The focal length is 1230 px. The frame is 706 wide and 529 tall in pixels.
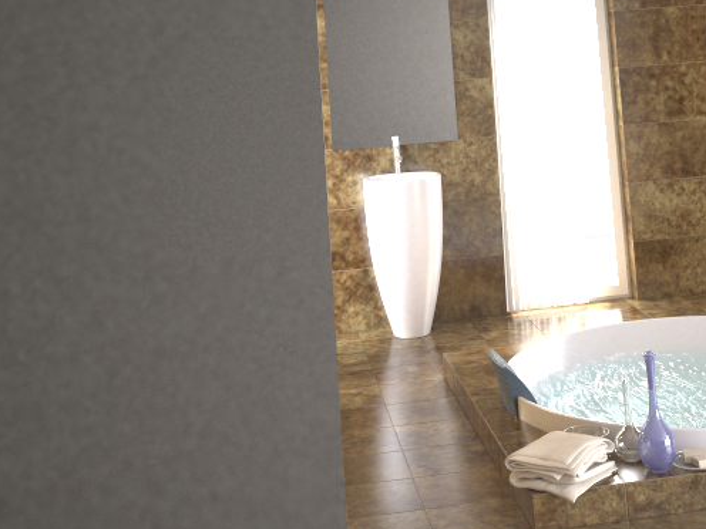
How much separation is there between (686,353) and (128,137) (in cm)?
358

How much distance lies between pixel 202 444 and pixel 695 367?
300 centimetres

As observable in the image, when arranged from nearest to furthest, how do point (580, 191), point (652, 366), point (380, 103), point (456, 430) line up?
point (652, 366), point (456, 430), point (380, 103), point (580, 191)

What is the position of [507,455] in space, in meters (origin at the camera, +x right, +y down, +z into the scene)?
(0.59, 0.69, 5.01)

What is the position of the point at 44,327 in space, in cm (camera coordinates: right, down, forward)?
(-87, 16, 375)

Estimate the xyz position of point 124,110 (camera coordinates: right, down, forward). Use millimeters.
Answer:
(-667, -442, 3660)

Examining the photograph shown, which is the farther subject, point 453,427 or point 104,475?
point 453,427

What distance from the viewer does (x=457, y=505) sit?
494 centimetres

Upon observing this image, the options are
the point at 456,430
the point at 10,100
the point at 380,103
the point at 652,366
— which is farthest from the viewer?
the point at 380,103

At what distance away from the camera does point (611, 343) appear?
6412 millimetres

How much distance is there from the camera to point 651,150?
25.3ft

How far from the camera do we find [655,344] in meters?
6.43

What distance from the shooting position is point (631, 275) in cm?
794

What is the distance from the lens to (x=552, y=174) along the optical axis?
25.1 ft

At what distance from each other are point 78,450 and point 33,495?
0.17 metres

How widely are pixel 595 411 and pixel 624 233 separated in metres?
2.56

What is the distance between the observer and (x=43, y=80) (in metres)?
3.63

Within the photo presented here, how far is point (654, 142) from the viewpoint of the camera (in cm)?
772

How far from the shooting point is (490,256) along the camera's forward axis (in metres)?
7.75

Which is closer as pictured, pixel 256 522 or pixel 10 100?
pixel 10 100

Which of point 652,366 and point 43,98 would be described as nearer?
point 43,98

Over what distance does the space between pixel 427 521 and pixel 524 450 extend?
0.42m

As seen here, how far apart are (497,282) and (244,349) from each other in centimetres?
415
